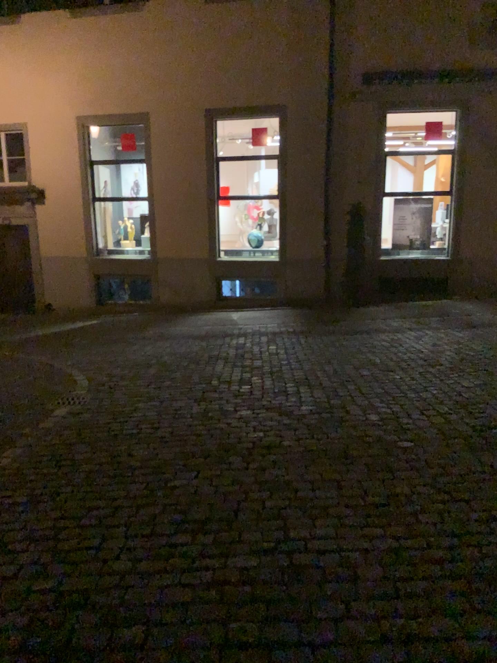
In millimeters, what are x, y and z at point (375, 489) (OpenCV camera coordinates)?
(787, 1016, 3410)

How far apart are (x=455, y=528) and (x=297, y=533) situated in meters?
0.82

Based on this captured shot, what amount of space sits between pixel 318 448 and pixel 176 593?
1.89 meters

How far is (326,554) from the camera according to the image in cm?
273

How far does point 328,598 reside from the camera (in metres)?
2.39

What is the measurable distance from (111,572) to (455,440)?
2648 millimetres

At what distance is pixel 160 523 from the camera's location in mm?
3145

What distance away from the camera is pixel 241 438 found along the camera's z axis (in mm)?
4477

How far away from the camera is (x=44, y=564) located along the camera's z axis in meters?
2.78

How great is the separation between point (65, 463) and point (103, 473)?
0.42m

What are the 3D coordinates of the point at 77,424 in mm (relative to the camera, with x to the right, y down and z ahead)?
(-1527, 903, 4984)

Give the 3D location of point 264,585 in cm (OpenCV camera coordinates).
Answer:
(7, 118, 250)

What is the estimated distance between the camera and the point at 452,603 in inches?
90.9

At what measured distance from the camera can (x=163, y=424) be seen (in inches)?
193

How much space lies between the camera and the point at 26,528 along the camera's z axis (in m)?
3.16

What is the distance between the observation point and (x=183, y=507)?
131 inches
